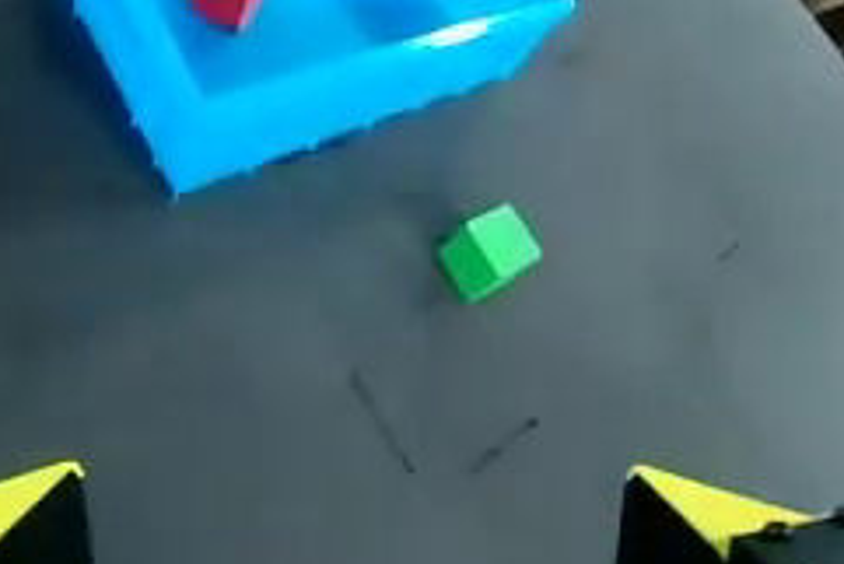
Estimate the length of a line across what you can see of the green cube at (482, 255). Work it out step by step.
Physical size ≈ 4.3 cm
Edge pixels: (449, 281), (524, 225)
Size in the image = √((524 - 449)² + (281 - 225)²) = 94 px
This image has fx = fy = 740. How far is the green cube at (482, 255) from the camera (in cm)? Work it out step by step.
Depth = focal length · physical size / size in the image = 740 · 4.3 / 94 = 33.9 cm
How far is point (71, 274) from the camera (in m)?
0.28
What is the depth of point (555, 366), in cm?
33.6
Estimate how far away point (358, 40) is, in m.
0.39
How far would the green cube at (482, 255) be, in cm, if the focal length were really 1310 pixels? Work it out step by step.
Depth = focal length · physical size / size in the image = 1310 · 4.3 / 94 = 59.9 cm
